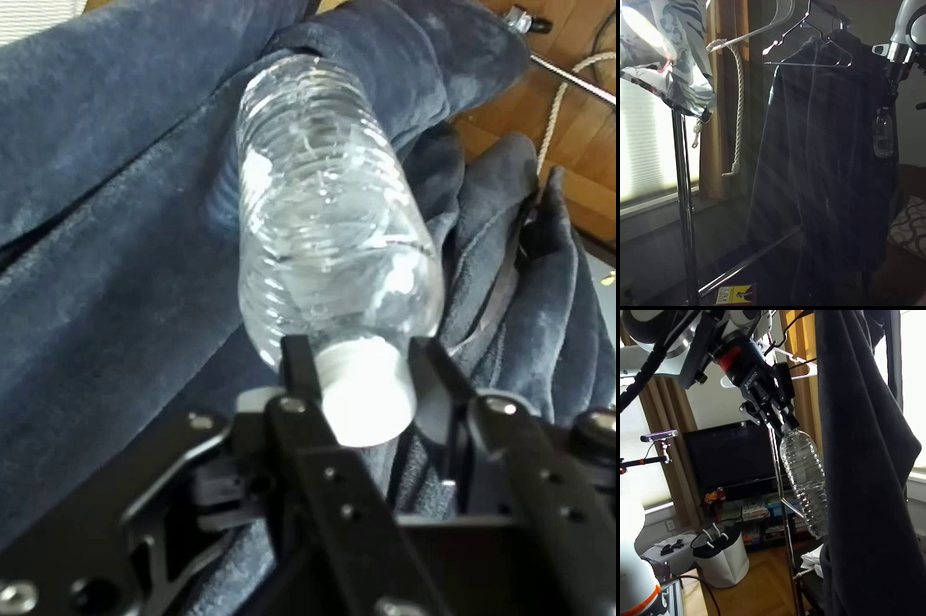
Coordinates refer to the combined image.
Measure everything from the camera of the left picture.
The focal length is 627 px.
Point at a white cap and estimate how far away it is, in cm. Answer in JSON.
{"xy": [368, 401], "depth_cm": 15.6}
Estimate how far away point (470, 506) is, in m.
0.126
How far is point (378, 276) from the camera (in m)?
0.174
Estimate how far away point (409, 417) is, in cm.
16.1
